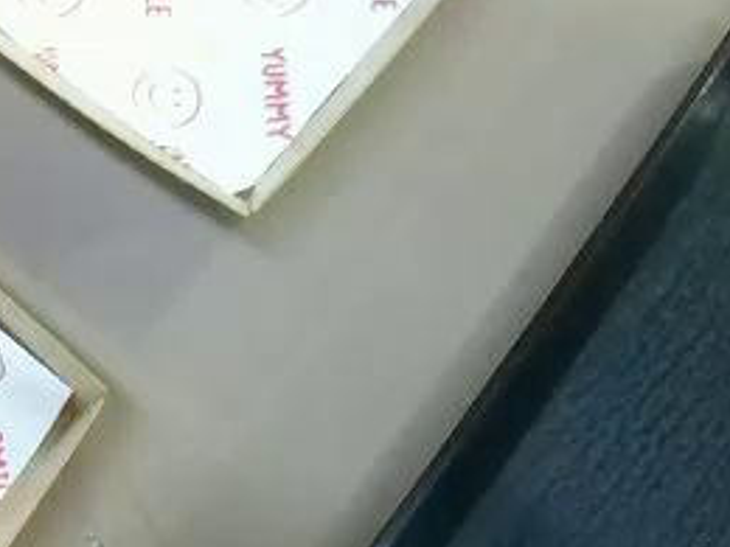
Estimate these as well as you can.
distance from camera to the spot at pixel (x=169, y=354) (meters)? 0.251 m
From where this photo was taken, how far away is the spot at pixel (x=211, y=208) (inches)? 10.2 in
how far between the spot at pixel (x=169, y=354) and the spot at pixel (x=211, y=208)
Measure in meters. 0.039 m
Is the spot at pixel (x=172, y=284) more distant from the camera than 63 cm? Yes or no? no
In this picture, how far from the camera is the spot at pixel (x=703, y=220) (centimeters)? 26.9 cm
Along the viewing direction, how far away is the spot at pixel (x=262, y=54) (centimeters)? 26.2 cm
